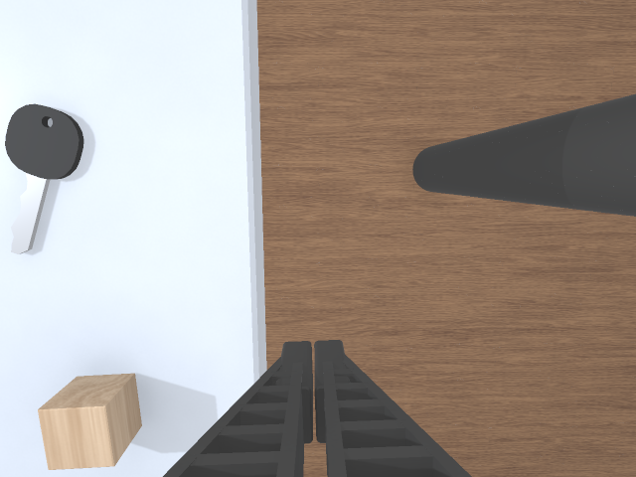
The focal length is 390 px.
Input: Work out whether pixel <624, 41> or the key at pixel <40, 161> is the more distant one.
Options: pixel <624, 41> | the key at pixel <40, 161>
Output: pixel <624, 41>
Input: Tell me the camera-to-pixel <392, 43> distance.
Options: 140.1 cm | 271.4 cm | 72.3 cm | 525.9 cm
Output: 72.3 cm
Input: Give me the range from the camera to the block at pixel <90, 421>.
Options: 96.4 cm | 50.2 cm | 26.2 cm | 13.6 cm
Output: 13.6 cm
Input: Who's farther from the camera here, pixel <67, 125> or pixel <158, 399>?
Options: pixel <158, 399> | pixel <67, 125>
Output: pixel <158, 399>
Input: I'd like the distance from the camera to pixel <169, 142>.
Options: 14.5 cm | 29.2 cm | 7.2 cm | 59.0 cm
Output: 14.5 cm
